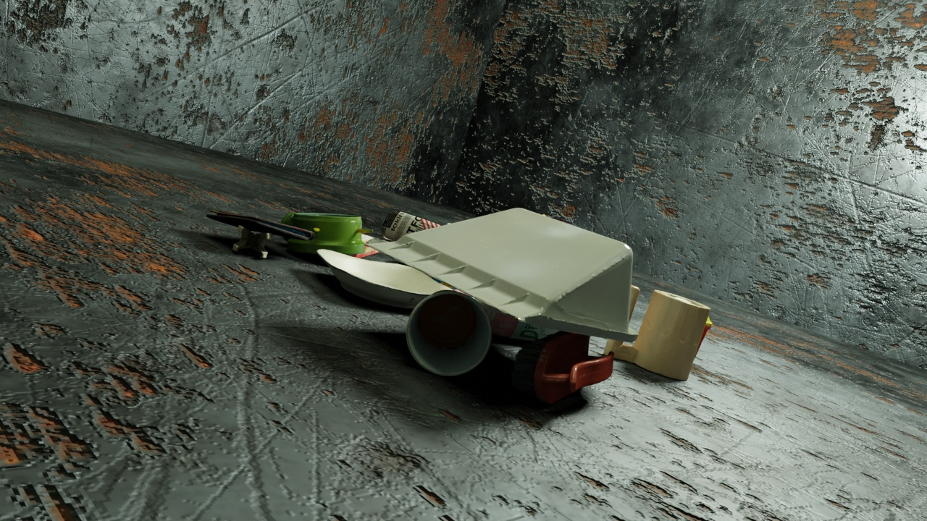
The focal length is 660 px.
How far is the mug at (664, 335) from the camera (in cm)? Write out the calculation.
Endpoints: (607, 342), (690, 372)
Physical span ≈ 12.2 cm
Span in the image = sqrt((690 - 607)^2 + (372 - 342)^2) = 88 px
Depth = focal length * physical span / span in the image = 660 * 12.2 / 88 = 91.5 cm
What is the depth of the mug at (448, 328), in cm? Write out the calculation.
Endpoints: (405, 334), (492, 334)
Physical span ≈ 8.6 cm
Span in the image = 492 - 405 = 87 px
Depth = focal length * physical span / span in the image = 660 * 8.6 / 87 = 65.2 cm
